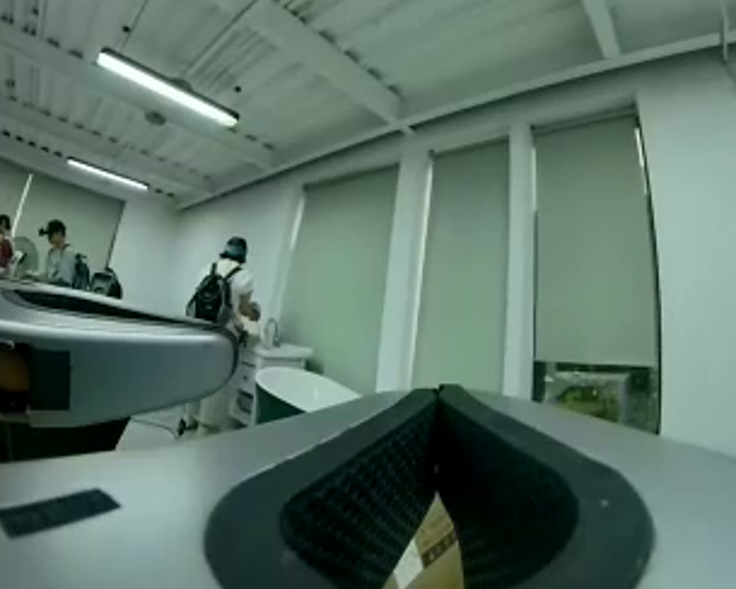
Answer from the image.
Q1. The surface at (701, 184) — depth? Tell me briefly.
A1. Approximately 133 cm.

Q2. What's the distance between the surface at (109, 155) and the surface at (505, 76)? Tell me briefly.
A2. ~513 cm

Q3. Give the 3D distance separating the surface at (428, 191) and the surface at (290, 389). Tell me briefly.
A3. Roughly 178 cm in a straight line.

